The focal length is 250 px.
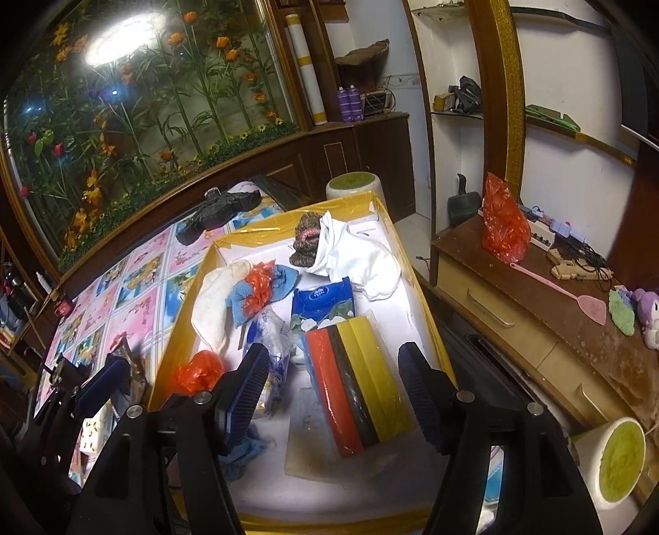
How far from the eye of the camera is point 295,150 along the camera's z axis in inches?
50.76

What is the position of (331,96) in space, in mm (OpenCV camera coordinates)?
(-13, -1074, 1241)

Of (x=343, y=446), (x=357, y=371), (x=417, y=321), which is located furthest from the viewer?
(x=417, y=321)

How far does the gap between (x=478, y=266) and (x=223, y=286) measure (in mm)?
847

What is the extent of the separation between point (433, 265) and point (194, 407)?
1.077 m

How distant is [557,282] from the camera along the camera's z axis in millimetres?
674

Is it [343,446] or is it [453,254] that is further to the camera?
[453,254]

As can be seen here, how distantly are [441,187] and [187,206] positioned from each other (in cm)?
129.0

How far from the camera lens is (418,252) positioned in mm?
1450

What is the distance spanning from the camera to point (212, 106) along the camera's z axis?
1.043m

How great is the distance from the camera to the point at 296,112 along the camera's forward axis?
4.004 feet

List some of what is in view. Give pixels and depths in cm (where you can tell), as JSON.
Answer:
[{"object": "orange bag", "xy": [503, 226], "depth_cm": 79.1}, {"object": "wooden cabinet", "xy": [536, 313], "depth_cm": 63.8}, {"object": "green-topped stool", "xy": [618, 461]}, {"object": "yellow-rimmed white tray", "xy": [416, 288]}, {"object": "white garment", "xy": [354, 259], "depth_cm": 25.1}, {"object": "tissue pack", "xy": [321, 305], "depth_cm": 22.4}]

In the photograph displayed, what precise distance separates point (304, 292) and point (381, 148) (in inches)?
54.99

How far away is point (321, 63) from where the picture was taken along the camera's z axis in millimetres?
1110

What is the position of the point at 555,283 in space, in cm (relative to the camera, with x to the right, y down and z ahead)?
(76.9, 0.1, 67.3)

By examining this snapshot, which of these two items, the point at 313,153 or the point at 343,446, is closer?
the point at 343,446

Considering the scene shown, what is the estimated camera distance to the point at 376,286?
244 mm

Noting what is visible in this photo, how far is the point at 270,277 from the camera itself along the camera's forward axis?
0.278 meters
